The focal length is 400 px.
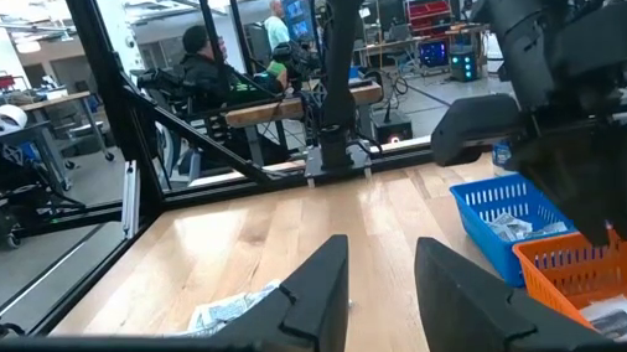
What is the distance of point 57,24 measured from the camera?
4155 millimetres

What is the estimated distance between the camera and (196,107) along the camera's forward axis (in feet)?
5.702

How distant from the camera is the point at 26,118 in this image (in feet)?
10.293

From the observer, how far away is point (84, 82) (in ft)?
14.073

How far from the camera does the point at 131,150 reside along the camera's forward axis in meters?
0.693

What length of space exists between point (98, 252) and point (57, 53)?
14.345 feet

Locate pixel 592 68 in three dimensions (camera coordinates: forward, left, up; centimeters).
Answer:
(22.4, -16.4, 6.3)

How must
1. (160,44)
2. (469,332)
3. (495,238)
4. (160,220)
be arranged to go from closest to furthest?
(469,332), (495,238), (160,220), (160,44)

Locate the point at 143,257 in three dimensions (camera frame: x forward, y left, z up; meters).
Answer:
(0.594, 0.244, -0.118)

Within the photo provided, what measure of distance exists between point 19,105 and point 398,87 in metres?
3.315

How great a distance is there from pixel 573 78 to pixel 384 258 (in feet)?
0.958

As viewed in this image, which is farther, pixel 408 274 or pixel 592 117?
pixel 408 274

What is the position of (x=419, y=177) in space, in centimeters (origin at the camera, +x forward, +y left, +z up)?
(69.1, -18.6, -0.4)

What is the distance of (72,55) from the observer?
13.896ft

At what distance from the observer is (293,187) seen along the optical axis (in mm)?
758

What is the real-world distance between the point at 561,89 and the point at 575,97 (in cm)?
1.2

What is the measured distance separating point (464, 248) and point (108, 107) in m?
0.580

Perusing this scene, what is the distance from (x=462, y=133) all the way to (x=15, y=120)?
3.436 m

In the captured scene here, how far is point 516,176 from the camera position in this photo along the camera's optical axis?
0.478m

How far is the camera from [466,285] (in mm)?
72

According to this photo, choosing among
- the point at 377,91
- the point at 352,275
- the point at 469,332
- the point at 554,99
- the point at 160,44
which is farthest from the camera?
the point at 160,44

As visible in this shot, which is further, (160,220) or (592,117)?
(160,220)
